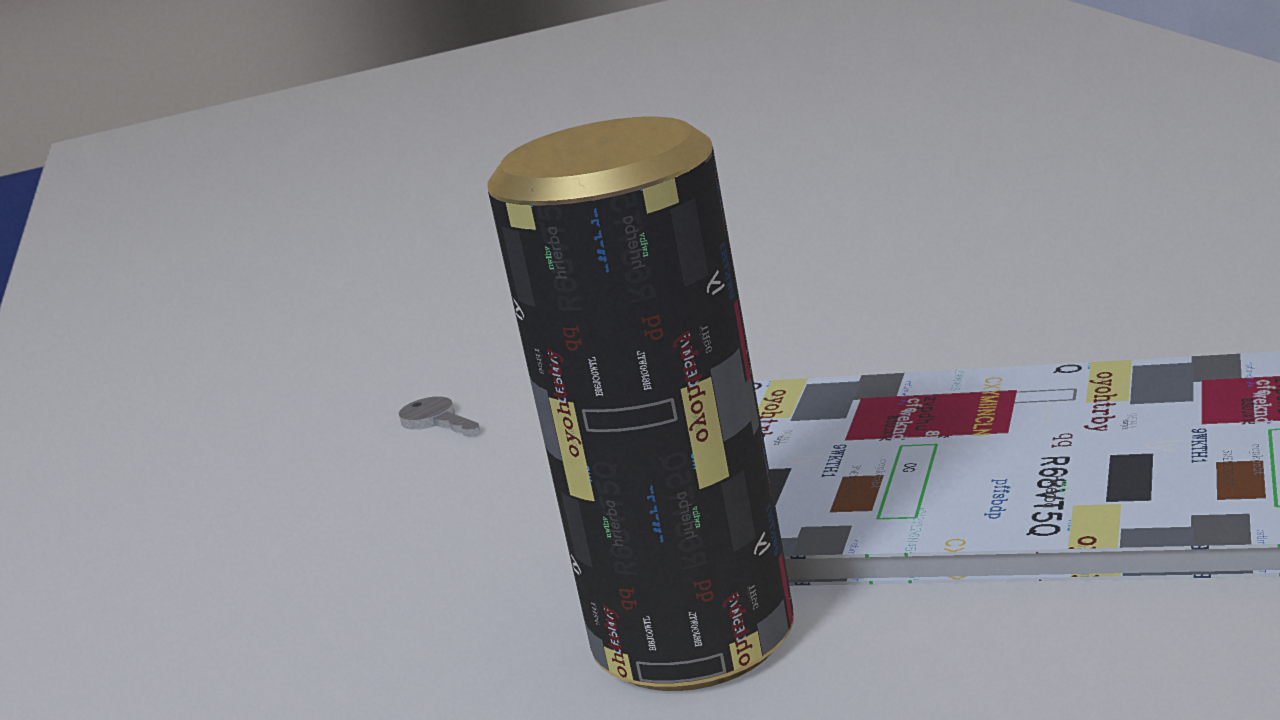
1. Depth of the can located at (x=646, y=397) from the viewer? (in meters) Just the number.
0.406
2. Depth of the spot at pixel (x=556, y=264) from the viewer? (in meters) Just the number.
0.397
3. Depth of the key located at (x=436, y=416) from the viewer? (in meters) Just the number.
0.626
